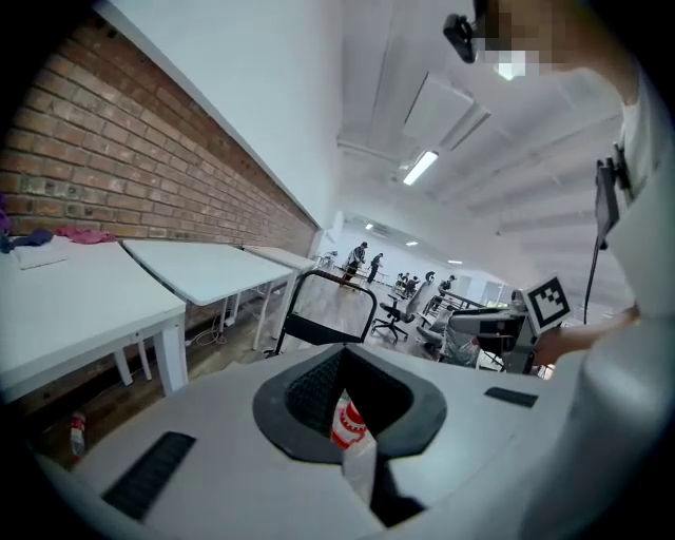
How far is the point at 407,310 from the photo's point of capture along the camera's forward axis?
7.265 feet

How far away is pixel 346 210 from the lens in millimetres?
4096

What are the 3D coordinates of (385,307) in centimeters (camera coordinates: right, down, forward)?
(69.4, 61.1, 237.4)

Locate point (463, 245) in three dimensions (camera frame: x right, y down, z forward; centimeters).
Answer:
(355.3, -65.9, 392.3)

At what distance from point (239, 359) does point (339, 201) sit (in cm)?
402.6

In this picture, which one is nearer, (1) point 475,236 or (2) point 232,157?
(2) point 232,157

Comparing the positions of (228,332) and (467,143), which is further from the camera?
(467,143)

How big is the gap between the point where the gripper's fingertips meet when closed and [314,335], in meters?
0.918

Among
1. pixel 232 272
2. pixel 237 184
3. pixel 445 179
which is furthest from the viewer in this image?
pixel 445 179

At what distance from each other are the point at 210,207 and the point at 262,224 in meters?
0.704

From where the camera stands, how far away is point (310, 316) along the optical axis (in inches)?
85.62

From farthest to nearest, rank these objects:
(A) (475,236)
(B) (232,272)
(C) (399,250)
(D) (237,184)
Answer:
(C) (399,250)
(A) (475,236)
(D) (237,184)
(B) (232,272)

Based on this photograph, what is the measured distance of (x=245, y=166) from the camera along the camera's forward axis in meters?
0.954

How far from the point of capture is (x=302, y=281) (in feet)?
3.117

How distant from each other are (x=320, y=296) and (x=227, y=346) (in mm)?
2212

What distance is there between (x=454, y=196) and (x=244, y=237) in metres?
4.686

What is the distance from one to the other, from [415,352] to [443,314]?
933mm

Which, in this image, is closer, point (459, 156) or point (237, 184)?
point (237, 184)

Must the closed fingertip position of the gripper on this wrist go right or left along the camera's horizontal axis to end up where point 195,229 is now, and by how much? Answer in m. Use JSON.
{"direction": "left", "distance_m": 0.892}

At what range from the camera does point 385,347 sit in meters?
1.980

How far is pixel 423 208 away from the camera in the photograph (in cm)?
395.4

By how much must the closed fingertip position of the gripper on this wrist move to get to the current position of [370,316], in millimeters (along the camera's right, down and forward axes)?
(177, 247, 834)

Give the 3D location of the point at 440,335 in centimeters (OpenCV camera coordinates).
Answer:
(149.0, 101.8, 205.1)

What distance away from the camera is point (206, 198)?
755mm

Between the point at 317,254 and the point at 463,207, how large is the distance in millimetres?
4443

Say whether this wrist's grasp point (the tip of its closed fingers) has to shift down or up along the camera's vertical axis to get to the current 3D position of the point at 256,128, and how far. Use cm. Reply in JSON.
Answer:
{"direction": "up", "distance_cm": 91.9}

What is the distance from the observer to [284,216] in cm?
196.7
